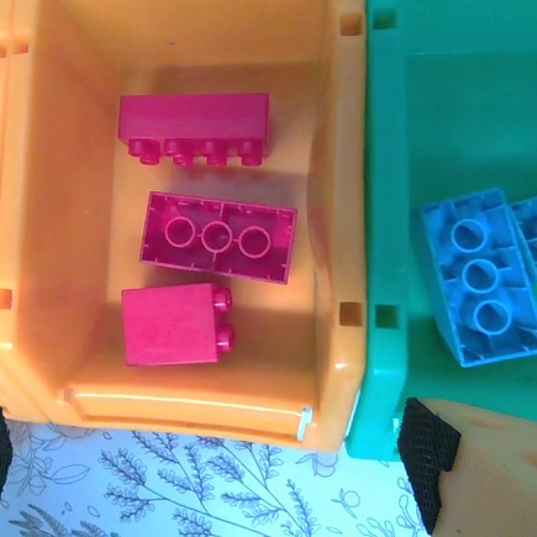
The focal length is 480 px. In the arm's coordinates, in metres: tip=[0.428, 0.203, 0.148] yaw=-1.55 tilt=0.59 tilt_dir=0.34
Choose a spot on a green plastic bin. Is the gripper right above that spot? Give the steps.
Green plastic bin: pixel (479, 27)
Where the gripper would land: (258, 352)
Gap right in the picture ≈ 0.094 m
Gap up in the picture ≈ 0.129 m
Picture right, in the arm's axes = (cos(yaw), sin(yaw)) = (cos(-1.55), sin(-1.55)) = (0.021, -1.000)
Picture up, in the arm's axes = (-sin(yaw), cos(yaw)) = (1.000, 0.021)
Move = gap right × picture right + gap up × picture up = 0.094 × (0.021, -1.000) + 0.129 × (1.000, 0.021) = (0.131, -0.091) m
Goal = tip + move = (0.428, 0.203) + (0.131, -0.091) = (0.559, 0.112) m
Distance to move = √(0.131² + (-0.091)²) = 0.160 m
Lined up (within 0.02 m)? 0.160 ≥ 0.02, so no
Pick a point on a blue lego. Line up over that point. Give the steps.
Blue lego: pixel (487, 315)
Where the gripper would land: (258, 352)
Gap right in the picture ≈ 0.088 m
Gap up in the picture ≈ 0.015 m
Picture right, in the arm's axes = (cos(yaw), sin(yaw)) = (cos(-1.55), sin(-1.55)) = (0.021, -1.000)
Picture up, in the arm's axes = (-sin(yaw), cos(yaw)) = (1.000, 0.021)
Move = gap right × picture right + gap up × picture up = 0.088 × (0.021, -1.000) + 0.015 × (1.000, 0.021) = (0.017, -0.088) m
Goal = tip + move = (0.428, 0.203) + (0.017, -0.088) = (0.445, 0.115) m
Distance to move = √(0.017² + (-0.088)²) = 0.090 m
Already lined up (within 0.02 m)? 0.090 ≥ 0.02, so no
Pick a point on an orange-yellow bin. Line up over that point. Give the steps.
Orange-yellow bin: pixel (136, 19)
Where the gripper would land: (258, 352)
Gap right in the picture ≈ -0.041 m
Gap up in the picture ≈ 0.136 m
Picture right, in the arm's axes = (cos(yaw), sin(yaw)) = (cos(-1.55), sin(-1.55)) = (0.021, -1.000)
Picture up, in the arm's axes = (-sin(yaw), cos(yaw)) = (1.000, 0.021)
Move = gap right × picture right + gap up × picture up = -0.041 × (0.021, -1.000) + 0.136 × (1.000, 0.021) = (0.135, 0.044) m
Goal = tip + move = (0.428, 0.203) + (0.135, 0.044) = (0.563, 0.247) m
Distance to move = √(0.135² + 0.044²) = 0.142 m
Already lined up (within 0.02 m)? 0.142 ≥ 0.02, so no
